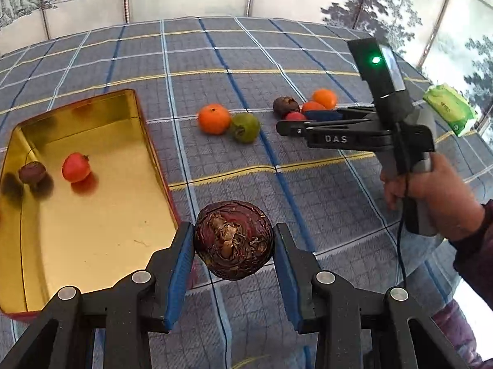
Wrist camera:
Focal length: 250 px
1. Is the breadth of the orange fruit near <213, 117> smaller than 0.096 meters? Write 1 for yes and 0 for no.
1
2. 0.015 meters: is the green fruit near <245, 127> wider than that? Write 1 for yes and 0 for no.
1
3. Which has the larger depth value, the green packet or the dark brown wrinkled fruit near <234, 238>?
the green packet
